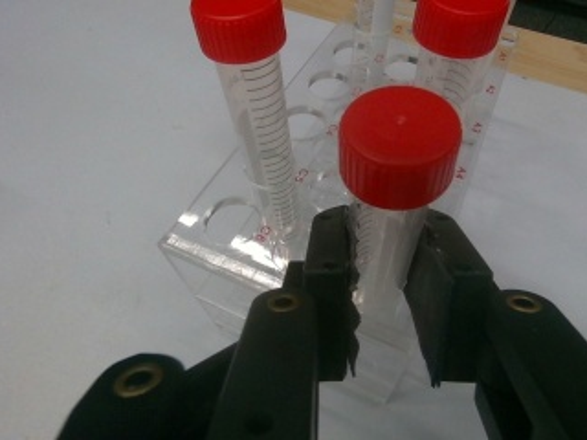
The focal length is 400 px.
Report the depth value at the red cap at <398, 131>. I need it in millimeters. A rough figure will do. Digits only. 54
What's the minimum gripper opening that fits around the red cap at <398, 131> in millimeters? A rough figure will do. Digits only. 15
